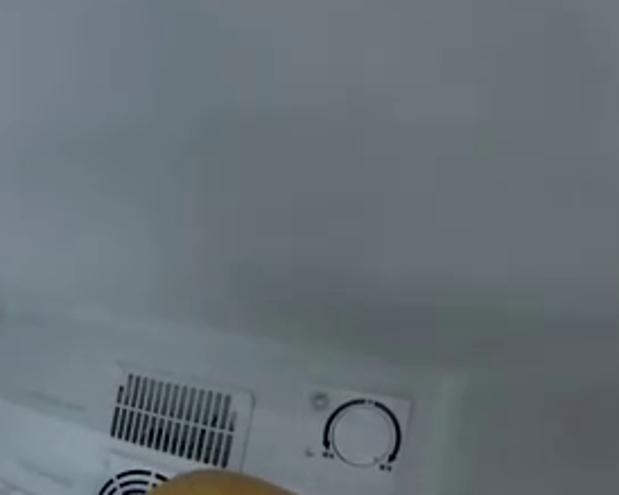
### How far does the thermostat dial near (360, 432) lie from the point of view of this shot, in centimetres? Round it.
It's 18 cm away.

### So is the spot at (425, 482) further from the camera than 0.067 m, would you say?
yep

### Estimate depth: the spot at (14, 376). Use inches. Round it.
That's 8 in.

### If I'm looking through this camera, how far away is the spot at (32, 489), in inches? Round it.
The depth is 6 in.

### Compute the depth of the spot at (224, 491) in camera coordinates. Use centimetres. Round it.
6 cm, roughly.

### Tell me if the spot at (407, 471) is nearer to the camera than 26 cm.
yep

